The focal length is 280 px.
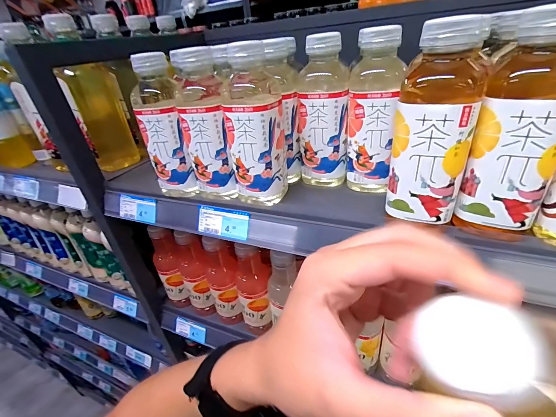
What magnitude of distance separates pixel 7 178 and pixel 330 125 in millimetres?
668

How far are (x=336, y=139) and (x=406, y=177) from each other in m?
0.12

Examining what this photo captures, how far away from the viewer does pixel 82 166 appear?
1.520ft

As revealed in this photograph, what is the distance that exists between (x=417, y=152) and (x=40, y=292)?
1.39 meters

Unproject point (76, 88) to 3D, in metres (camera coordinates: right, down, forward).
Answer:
(-0.355, -0.213, 0.493)

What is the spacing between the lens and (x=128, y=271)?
0.59 meters

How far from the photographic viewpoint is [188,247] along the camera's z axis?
0.53 meters

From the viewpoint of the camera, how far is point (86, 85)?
511mm

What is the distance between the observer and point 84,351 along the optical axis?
47.08 inches

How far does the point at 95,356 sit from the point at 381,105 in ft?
4.81

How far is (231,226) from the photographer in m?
0.38

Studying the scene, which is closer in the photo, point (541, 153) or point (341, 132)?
point (541, 153)

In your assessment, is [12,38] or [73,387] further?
[73,387]

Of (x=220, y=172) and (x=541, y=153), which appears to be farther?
(x=220, y=172)

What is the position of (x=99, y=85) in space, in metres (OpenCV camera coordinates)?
(-0.335, -0.232, 0.525)

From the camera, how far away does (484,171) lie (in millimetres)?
243

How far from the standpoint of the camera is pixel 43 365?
1.82 metres

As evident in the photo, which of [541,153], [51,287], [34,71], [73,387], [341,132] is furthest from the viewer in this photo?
[73,387]

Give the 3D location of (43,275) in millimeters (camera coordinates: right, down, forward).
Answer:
(-699, 198, 831)

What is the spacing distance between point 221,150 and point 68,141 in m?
0.27

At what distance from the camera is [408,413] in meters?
0.10

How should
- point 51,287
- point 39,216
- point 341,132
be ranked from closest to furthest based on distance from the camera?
1. point 341,132
2. point 39,216
3. point 51,287

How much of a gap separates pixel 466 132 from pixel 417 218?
0.291 ft
